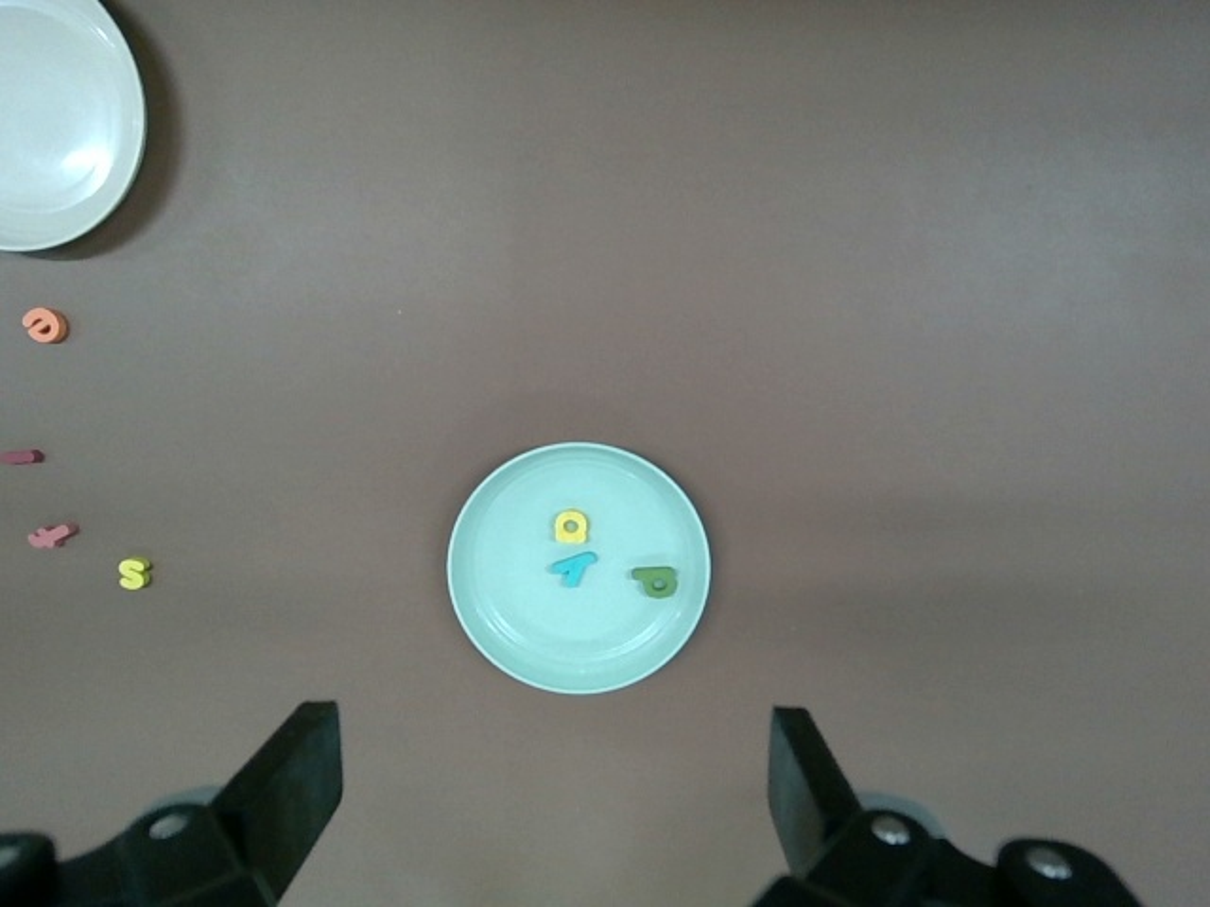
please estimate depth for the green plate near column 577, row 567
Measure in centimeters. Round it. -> I'd estimate 57 centimeters.
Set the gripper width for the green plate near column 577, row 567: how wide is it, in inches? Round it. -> roughly 8 inches
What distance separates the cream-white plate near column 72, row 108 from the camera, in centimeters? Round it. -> Around 52 centimeters.
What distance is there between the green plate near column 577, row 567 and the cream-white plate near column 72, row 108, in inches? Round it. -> That's roughly 19 inches.
